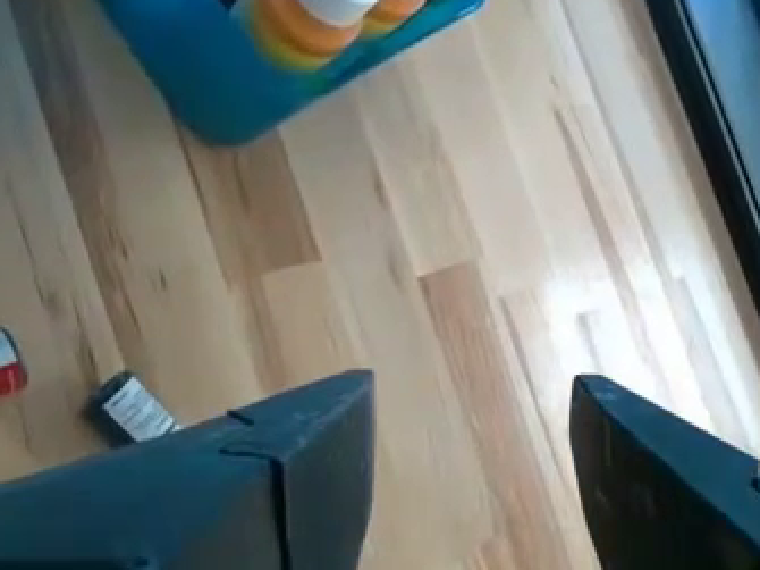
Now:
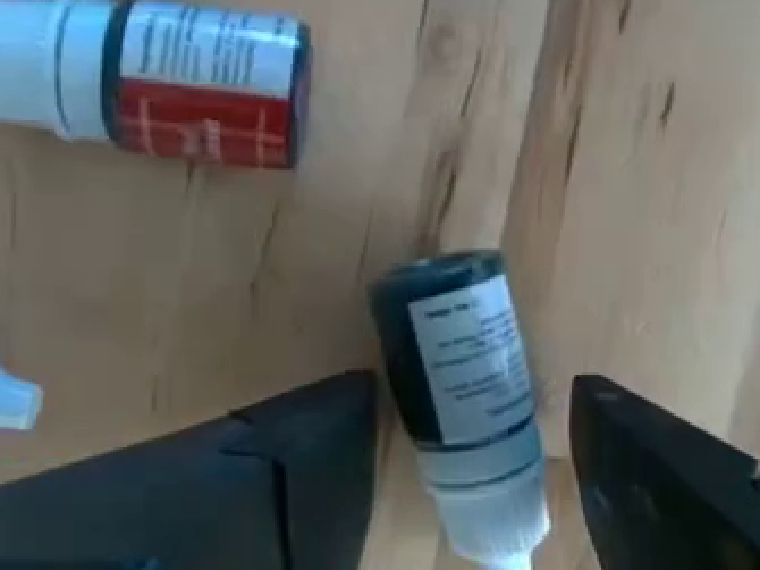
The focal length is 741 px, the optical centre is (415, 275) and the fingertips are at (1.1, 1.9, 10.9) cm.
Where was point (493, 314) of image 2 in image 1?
[137, 390]
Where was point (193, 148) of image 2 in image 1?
out of view
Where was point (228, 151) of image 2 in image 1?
out of view
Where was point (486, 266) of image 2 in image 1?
[125, 376]
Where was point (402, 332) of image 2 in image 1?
[106, 417]
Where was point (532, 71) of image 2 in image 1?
[98, 294]
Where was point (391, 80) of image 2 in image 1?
[42, 329]
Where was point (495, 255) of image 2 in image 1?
[126, 370]
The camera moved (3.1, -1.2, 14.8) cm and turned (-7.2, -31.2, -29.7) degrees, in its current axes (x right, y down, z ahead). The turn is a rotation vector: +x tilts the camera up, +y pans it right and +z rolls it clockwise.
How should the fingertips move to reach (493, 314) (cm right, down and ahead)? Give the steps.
In image 1: (137, 390)
Lens distortion: small
Corrected for the turn = (137, 390) rotated by (7.2, 31.2, 29.7) degrees = (542, 252)
Disparity in y = 252 - 314 = -62 px
Pixels from centre = 252 - 275 = -23 px
Depth = (focal length * move down - pixels from centre * move ahead) / disparity = (741 * (-1.2) - (-23) * 14.8) / (-62) = (-889.2 - (-340.4)) / (-62) = -548.8 / (-62) = 8.9 cm
Right of the camera = (x - centre x) * depth / focal length = (493 - 415) * 8.9 / 741 = 0.9 cm
Down from the camera = (y - centre y) * depth / focal length = (314 - 275) * 8.9 / 741 = 0.5 cm
Offset = (right, down, depth) - fingertips = (0.9, 0.5, 8.9) - (1.1, 1.9, 10.9) = (-0.2, -1.4, -2.0) cm
Would the fingertips close on that exact spot? no
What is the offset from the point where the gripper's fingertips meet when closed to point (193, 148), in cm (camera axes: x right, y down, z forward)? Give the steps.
In image 1: out of view, so can't triangulate
Estimated depth: about 9.0 cm
Right of the camera = (x - centre x) * depth / focal length = (193 - 415) * 9.0 / 741 = -2.7 cm
Down from the camera = (y - centre y) * depth / focal length = (148 - 275) * 9.0 / 741 = -1.5 cm
Offset = (right, down, depth) - fingertips = (-2.7, -1.5, 9.0) - (1.1, 1.9, 10.9) = (-3.8, -3.4, -1.9) cm
Would the fingertips close on that exact spot? no
